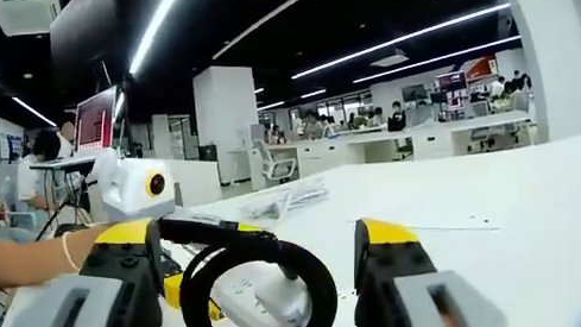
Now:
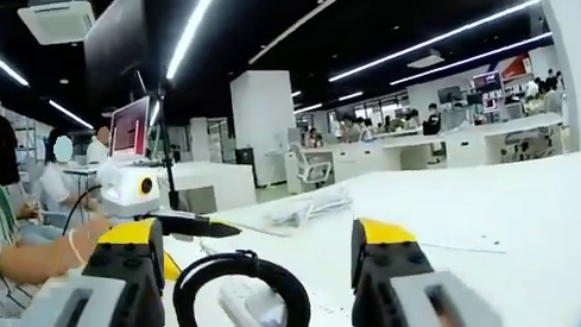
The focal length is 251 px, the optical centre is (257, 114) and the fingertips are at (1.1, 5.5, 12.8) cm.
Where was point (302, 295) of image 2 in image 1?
[328, 277]
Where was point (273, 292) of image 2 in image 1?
[291, 278]
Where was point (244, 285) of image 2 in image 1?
[243, 280]
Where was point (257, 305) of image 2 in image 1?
[275, 294]
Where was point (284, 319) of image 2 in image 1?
[308, 308]
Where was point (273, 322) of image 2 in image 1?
[296, 313]
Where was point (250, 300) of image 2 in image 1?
[262, 291]
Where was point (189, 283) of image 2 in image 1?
[202, 273]
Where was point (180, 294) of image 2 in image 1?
[190, 285]
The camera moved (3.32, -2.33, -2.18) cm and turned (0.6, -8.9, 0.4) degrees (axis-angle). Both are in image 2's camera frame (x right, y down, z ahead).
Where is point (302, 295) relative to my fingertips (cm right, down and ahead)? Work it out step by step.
Same point in image 1: (328, 277)
Lens distortion: noticeable, but triangulation still works here
Without the rotation = (328, 277) rotated by (-0.6, 8.9, -0.4) degrees = (374, 290)
Shift in x = 374 - 302 = 72 px
Pixels from centre = 374 - 257 = 117 px
Depth = (focal length · move right - pixels from centre · move ahead) / shift = (251 · 3.32 - 117 · (-2.18)) / 72 = (833.32 - (-255.06)) / 72 = 1088.38 / 72 = 15.1 cm
Right of the camera ≈ 3.4 cm
Down from the camera ≈ 13.7 cm
Offset = (right, down, depth) - fingertips = (3.4, 13.7, 15.1) - (1.1, 5.5, 12.8) = (2.3, 8.2, 2.3) cm
Is that point where the fingertips would close? no
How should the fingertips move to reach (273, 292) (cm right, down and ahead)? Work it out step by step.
Same point in image 1: (291, 278)
Lens distortion: noticeable, but triangulation still works here
Without the rotation = (291, 278) rotated by (-0.6, 8.9, -0.4) degrees = (334, 287)
Shift in x = 334 - 273 = 61 px
Pixels from centre = 334 - 257 = 77 px
Depth = (focal length · move right - pixels from centre · move ahead) / shift = (251 · 3.32 - 77 · (-2.18)) / 61 = (833.32 - (-167.86)) / 61 = 1001.18 / 61 = 16.4 cm
Right of the camera ≈ 1.3 cm
Down from the camera ≈ 14.2 cm
Offset = (right, down, depth) - fingertips = (1.3, 14.2, 16.4) - (1.1, 5.5, 12.8) = (0.2, 8.7, 3.6) cm
Is that point where the fingertips would close? no
